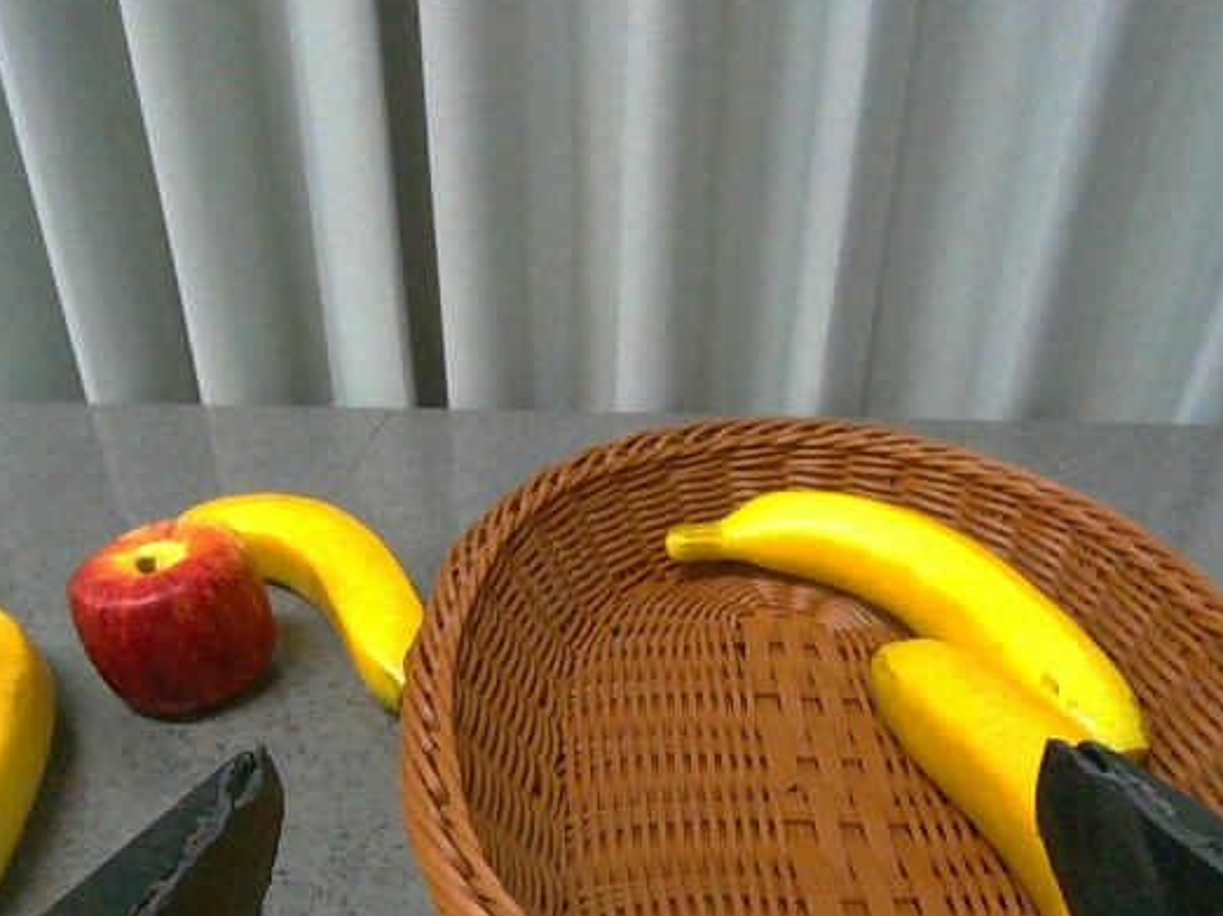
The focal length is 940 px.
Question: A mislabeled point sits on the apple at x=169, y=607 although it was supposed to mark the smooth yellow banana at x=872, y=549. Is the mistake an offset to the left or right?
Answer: left

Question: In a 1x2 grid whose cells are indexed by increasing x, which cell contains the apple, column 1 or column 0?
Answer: column 0

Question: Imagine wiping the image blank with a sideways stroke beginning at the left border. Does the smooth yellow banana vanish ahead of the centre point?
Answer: no

